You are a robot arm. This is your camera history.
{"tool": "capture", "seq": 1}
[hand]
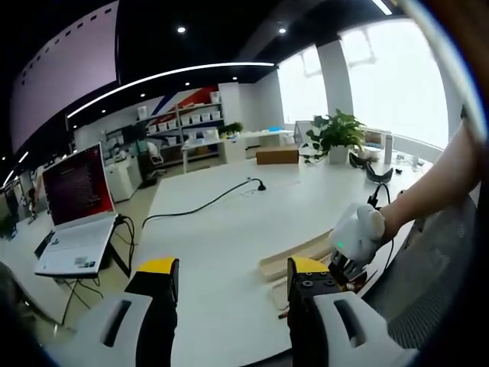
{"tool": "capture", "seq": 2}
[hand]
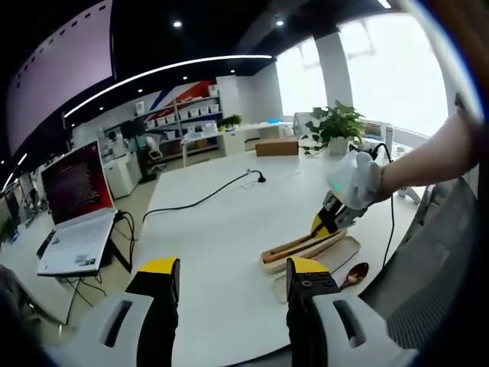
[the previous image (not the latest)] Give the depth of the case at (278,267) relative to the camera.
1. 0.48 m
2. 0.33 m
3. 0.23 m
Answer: 2
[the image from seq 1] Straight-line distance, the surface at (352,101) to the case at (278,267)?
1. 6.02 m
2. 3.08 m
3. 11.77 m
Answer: 2
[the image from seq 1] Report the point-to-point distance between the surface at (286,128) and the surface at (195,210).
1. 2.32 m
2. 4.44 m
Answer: 2
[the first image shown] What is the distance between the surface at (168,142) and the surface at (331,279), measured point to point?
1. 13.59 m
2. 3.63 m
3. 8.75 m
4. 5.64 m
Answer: 4
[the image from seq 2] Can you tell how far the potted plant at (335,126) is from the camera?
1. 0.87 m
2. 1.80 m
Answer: 1
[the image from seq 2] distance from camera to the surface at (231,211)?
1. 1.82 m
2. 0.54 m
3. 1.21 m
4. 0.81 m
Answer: 2
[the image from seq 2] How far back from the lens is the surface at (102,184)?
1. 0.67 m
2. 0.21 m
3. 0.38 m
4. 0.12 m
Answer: 3
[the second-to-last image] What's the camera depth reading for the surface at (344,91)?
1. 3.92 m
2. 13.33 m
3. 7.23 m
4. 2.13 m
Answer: 4
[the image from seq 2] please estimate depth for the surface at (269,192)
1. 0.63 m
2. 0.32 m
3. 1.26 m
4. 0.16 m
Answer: 1
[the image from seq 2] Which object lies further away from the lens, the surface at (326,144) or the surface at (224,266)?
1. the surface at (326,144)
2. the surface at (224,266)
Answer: 1
